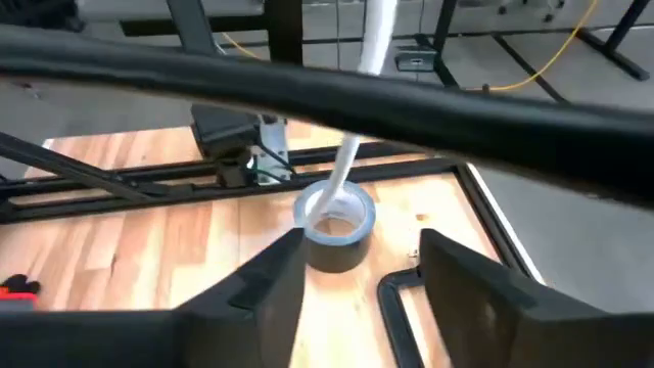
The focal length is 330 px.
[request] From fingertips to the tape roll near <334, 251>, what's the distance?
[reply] Around 0.300 metres.
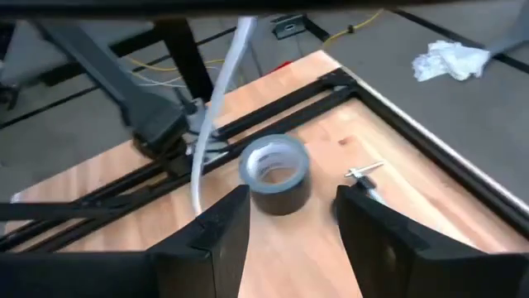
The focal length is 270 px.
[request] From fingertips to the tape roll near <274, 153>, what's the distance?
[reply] Around 0.323 metres.
